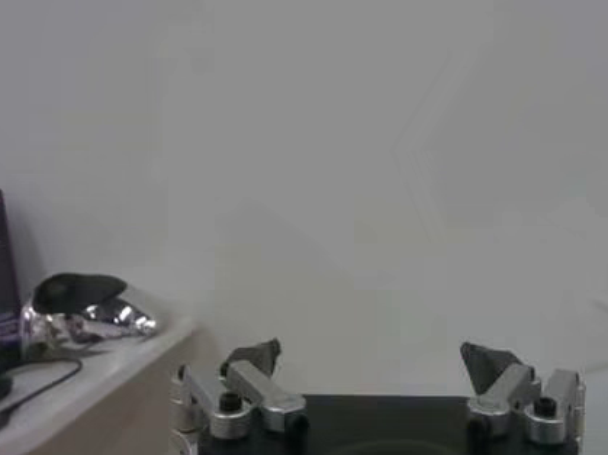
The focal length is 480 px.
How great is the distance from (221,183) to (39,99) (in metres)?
0.31

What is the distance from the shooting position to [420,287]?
2.172 feet

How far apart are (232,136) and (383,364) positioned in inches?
15.55

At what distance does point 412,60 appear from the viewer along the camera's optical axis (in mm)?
633

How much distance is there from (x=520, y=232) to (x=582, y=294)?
121mm

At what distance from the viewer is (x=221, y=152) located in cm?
70.8

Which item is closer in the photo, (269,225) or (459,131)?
(459,131)

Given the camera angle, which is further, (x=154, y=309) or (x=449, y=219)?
(x=154, y=309)

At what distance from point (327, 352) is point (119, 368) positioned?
0.28 meters

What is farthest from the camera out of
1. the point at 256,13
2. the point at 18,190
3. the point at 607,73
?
the point at 18,190

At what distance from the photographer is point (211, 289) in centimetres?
73.6

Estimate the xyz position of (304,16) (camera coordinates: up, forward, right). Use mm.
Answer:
(289, 660, 2)

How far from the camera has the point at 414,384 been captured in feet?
2.23

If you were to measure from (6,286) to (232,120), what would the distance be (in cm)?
42.1

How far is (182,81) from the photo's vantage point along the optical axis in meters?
0.71

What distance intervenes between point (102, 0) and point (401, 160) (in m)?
0.49

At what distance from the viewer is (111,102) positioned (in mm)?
737

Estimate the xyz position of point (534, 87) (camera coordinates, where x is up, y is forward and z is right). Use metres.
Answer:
(0.185, 0.599, 0.304)

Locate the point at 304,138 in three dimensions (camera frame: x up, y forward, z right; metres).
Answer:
(0.125, 0.678, 0.002)

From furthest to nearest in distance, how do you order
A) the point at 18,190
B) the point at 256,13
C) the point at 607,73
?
1. the point at 18,190
2. the point at 256,13
3. the point at 607,73

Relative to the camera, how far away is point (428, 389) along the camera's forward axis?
67.3cm

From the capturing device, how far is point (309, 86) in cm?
66.8

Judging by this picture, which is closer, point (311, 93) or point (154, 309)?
point (311, 93)
